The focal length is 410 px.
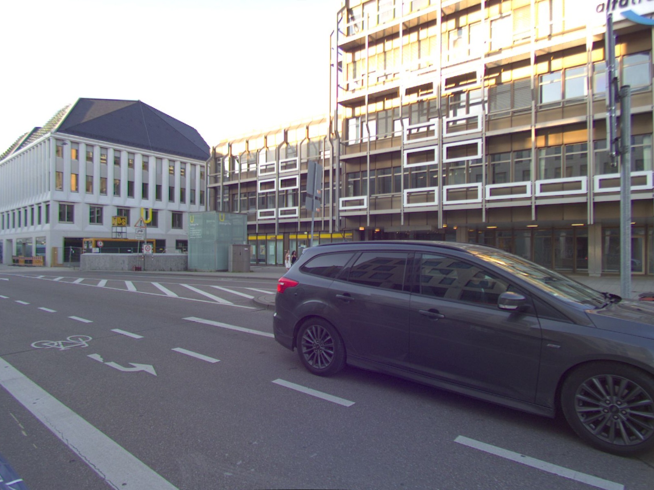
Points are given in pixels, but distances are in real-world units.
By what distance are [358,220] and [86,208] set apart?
30.6 metres

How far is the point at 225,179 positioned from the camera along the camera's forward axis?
146 ft

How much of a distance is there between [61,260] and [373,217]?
1274 inches

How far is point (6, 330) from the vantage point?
6.80 m

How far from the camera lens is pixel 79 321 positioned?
7.62 m

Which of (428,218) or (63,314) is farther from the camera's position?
(428,218)

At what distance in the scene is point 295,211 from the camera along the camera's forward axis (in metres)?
36.5

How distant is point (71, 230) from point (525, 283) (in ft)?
153

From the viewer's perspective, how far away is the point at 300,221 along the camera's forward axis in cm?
3457

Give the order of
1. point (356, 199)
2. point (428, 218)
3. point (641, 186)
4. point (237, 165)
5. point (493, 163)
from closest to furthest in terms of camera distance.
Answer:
point (641, 186)
point (493, 163)
point (428, 218)
point (356, 199)
point (237, 165)

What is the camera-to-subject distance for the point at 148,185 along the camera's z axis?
47454mm

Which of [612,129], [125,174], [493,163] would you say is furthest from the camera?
[125,174]

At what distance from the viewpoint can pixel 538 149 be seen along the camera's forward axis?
23382 millimetres

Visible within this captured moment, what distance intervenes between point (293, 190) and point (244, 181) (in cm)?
619

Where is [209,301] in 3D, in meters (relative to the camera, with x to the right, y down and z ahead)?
(-3.06, 1.44, 10.49)

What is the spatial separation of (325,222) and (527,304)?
31.1 m

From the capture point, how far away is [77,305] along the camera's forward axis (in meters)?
9.84

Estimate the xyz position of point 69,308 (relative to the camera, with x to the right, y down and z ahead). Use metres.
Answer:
(-6.00, 1.45, 9.20)

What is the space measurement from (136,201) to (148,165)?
452cm

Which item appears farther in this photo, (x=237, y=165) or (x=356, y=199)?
(x=237, y=165)

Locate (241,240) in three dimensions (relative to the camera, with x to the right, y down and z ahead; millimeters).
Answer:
(-6171, -290, 29147)

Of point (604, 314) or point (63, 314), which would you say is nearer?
point (604, 314)

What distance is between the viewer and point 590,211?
68.7ft
